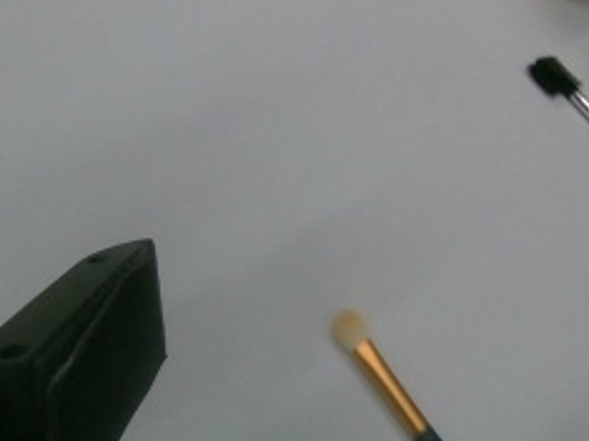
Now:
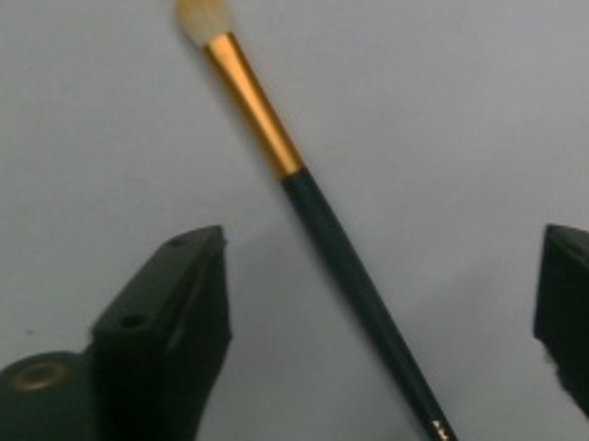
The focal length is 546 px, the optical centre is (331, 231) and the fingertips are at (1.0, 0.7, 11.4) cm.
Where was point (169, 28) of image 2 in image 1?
[330, 341]
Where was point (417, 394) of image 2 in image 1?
out of view
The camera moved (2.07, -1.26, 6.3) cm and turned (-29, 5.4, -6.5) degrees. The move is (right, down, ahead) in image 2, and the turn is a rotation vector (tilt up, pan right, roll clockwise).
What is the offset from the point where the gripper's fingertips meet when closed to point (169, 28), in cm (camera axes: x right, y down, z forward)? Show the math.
In image 1: (330, 341)
Lens distortion: small
Without the rotation = (330, 341) rotated by (29, -5.4, 6.5) degrees = (280, 54)
Parallax in x = 280 - 169 = 111 px
Pixels from centre = 280 - 331 = -51 px
Depth = (focal length * move right - pixels from centre * move ahead) / parallax = (546 * 2.07 - (-51) * 6.3) / 111 = (1130.22 - (-321.3)) / 111 = 1451.52 / 111 = 13.1 cm
Right of the camera = (x - centre x) * depth / focal length = (169 - 331) * 13.1 / 546 = -3.9 cm
Down from the camera = (y - centre y) * depth / focal length = (28 - 231) * 13.1 / 546 = -4.9 cm
Offset = (right, down, depth) - fingertips = (-3.9, -4.9, 13.1) - (1.0, 0.7, 11.4) = (-4.9, -5.6, 1.7) cm
Between the fingers? no
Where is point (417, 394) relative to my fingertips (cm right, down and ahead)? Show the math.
In image 1: out of view, so can't triangulate
Estimated depth: about 14.2 cm
Right of the camera = (x - centre x) * depth / focal length = (417 - 331) * 14.2 / 546 = 2.2 cm
Down from the camera = (y - centre y) * depth / focal length = (394 - 231) * 14.2 / 546 = 4.2 cm
Offset = (right, down, depth) - fingertips = (2.2, 4.2, 14.2) - (1.0, 0.7, 11.4) = (1.2, 3.5, 2.8) cm
Between the fingers? no
